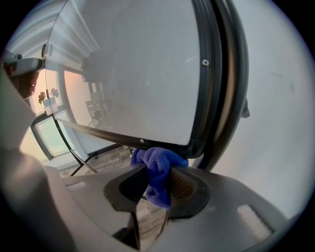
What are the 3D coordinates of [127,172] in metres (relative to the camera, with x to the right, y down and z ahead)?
(-0.032, 0.050, 0.067)

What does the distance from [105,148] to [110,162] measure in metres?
0.29

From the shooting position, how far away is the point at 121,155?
3.565 feet

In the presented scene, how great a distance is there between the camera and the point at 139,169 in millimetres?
80

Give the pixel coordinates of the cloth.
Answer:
[156,158]

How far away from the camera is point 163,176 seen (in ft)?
0.27

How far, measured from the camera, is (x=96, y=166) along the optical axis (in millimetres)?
873

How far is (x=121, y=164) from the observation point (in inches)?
37.52

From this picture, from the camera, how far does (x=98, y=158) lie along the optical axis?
98.4cm

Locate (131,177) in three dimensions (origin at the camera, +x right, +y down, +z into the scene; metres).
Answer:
(-0.026, 0.052, 0.062)

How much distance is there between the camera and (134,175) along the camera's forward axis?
0.07m

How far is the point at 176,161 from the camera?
0.310 feet
